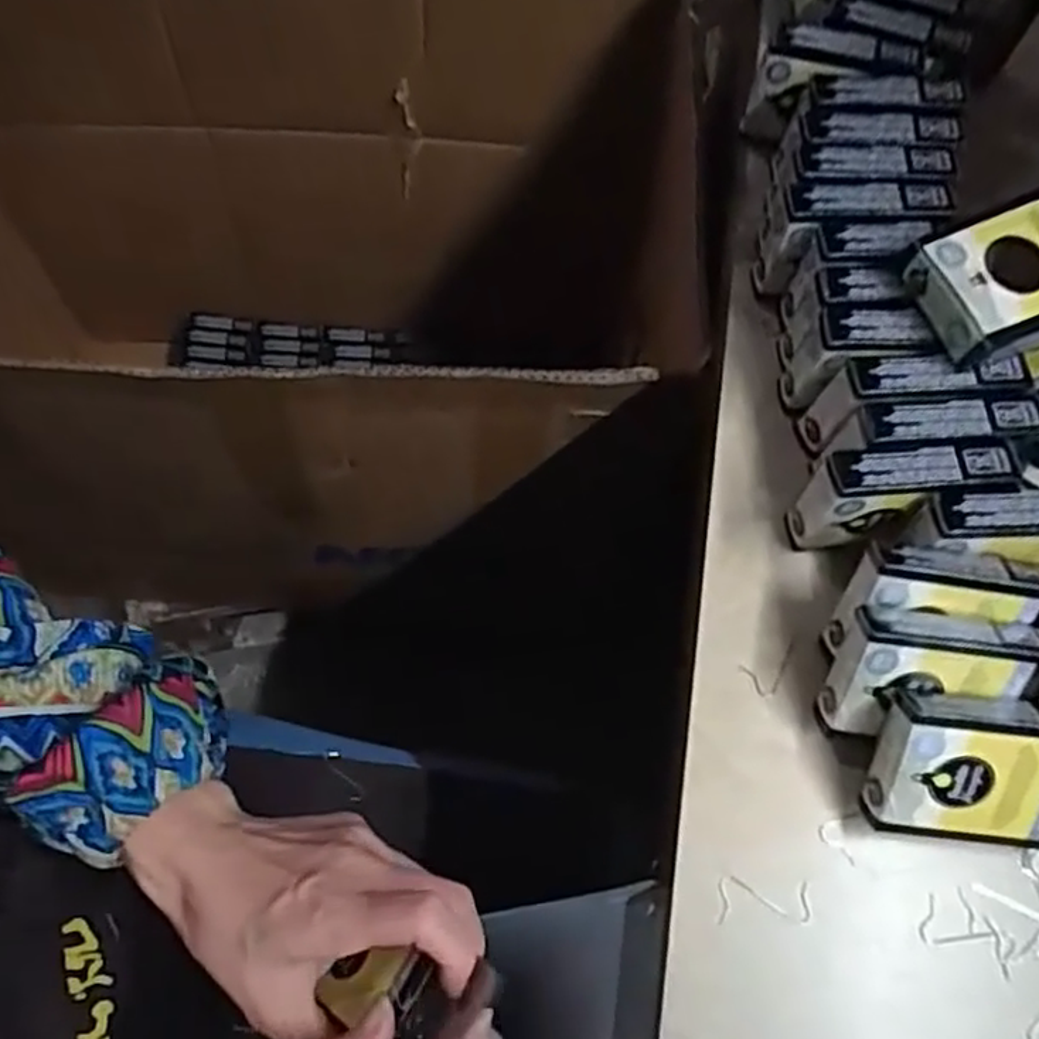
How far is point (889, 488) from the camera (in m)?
0.36
